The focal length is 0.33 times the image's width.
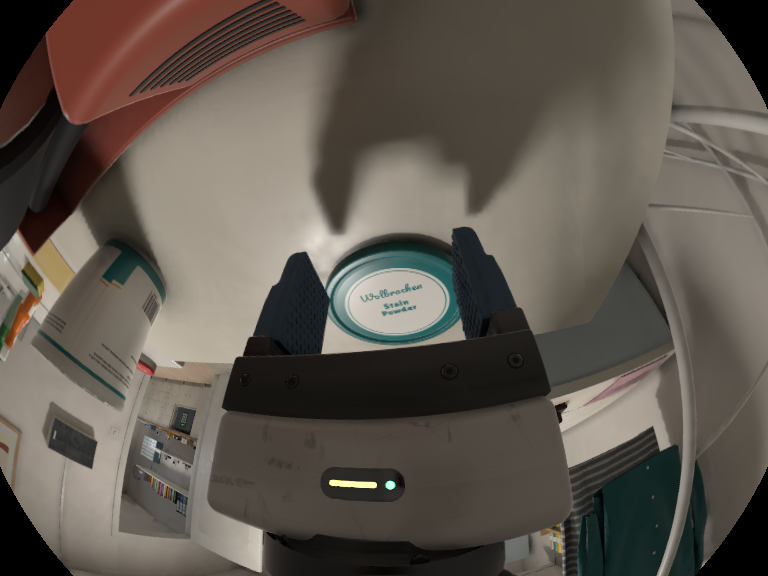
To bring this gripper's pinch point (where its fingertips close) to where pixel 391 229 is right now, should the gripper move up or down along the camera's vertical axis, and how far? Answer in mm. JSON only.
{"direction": "up", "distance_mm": 24}

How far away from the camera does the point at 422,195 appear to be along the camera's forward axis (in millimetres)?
133

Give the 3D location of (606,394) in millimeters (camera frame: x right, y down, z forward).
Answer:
(726, 348, 557)

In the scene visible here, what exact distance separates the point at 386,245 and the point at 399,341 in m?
0.104

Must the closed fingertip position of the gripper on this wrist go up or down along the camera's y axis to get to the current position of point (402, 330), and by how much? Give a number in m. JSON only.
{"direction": "down", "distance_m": 0.046}

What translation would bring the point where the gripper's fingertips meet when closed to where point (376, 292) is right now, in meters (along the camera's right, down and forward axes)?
(-0.005, 0.014, 0.048)

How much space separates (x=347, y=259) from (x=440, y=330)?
0.104 m

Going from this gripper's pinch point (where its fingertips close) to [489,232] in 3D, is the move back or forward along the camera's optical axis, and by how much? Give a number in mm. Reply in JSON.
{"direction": "forward", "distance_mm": 19}

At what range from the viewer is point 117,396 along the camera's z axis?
0.338ft

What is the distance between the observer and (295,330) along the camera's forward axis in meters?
0.101

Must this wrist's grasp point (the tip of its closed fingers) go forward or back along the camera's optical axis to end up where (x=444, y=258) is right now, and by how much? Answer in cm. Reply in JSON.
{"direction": "forward", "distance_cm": 2.5}

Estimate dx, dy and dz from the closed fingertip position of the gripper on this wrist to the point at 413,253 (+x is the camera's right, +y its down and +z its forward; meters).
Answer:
(0.018, -0.010, 0.021)

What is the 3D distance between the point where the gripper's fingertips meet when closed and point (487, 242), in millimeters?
75

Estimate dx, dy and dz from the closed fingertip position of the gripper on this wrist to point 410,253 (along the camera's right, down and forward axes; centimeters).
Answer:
(1.6, -1.0, 2.1)

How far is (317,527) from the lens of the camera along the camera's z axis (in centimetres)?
3.7

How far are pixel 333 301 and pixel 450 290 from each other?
0.085 m

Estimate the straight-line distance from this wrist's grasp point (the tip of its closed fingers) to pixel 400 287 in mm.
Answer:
47

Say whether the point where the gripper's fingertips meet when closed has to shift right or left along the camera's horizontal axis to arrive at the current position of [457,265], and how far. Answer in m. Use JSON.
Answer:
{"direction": "right", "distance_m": 0.033}

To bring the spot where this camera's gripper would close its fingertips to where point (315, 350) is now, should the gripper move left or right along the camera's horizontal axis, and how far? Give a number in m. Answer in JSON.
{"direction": "left", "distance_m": 0.033}

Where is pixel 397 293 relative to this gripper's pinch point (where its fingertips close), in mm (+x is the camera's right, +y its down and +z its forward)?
(10, 14, 49)
